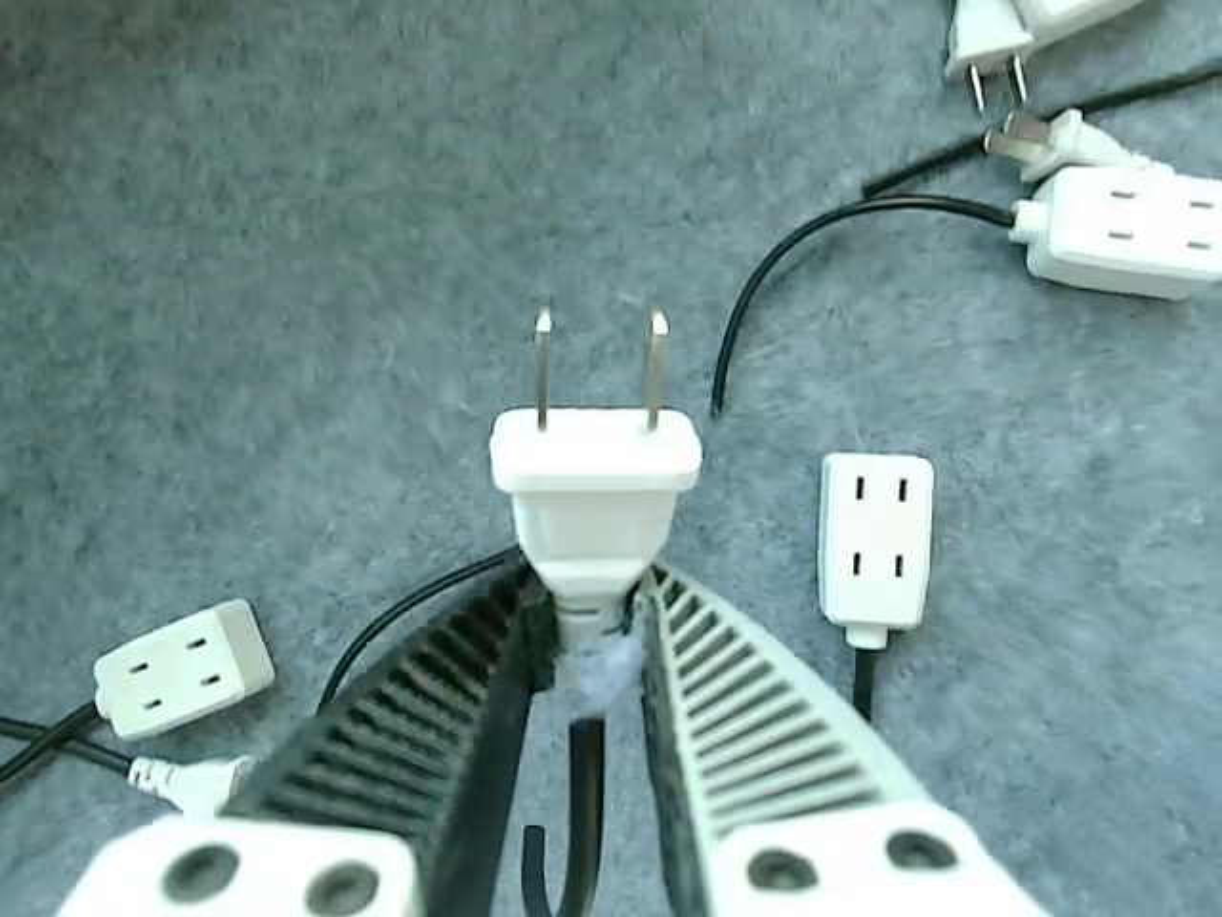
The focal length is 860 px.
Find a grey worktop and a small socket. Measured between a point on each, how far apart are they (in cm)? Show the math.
Grey worktop: at (289, 230), depth ~ 28.9 cm
Small socket: at (877, 541), depth ~ 24.8 cm
Offset across the image ~ 20.9 cm
Depth offset = 28.9 - 24.8 = 4.1 cm
Total distance = sqrt(offset across the image**2 + depth offset**2) = sqrt(20.9**2 + 4.1**2) = 21.3 cm
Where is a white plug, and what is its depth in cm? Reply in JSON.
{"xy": [596, 469], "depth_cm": 10.0}
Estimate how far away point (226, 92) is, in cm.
29.2
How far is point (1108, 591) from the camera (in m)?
0.259
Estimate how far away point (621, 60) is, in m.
0.278
